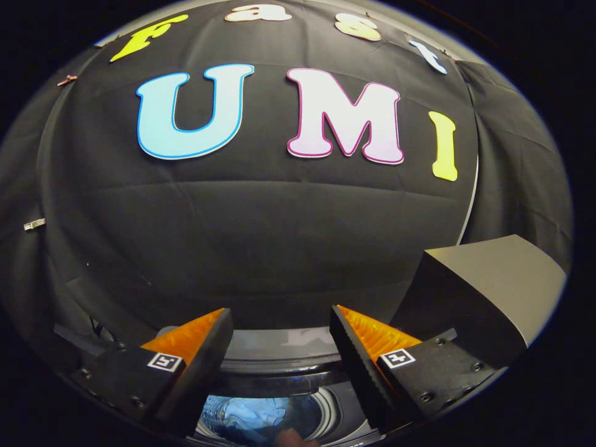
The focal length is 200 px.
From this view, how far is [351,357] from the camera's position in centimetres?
8.8

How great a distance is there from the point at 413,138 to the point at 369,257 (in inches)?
18.61

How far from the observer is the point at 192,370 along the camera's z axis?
0.06 m

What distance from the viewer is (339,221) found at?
1.787 ft

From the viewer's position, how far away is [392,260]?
0.64 meters

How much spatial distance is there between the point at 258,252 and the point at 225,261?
0.09 meters

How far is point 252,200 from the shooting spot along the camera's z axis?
0.47 m

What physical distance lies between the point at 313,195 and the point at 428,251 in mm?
334

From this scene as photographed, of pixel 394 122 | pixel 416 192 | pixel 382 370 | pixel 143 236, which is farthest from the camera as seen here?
pixel 416 192

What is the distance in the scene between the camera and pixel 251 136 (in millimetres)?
430

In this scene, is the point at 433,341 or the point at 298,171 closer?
the point at 433,341

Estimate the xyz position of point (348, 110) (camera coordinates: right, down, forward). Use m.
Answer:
(0.145, -0.355, 0.462)

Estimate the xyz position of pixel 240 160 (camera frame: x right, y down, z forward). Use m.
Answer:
(-0.131, -0.170, 0.439)

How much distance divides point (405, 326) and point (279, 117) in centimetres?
54.7

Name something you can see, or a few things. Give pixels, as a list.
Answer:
- washing machine [276,388]

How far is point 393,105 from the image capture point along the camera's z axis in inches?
19.04

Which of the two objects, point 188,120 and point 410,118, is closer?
point 188,120

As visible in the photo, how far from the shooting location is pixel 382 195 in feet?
1.83
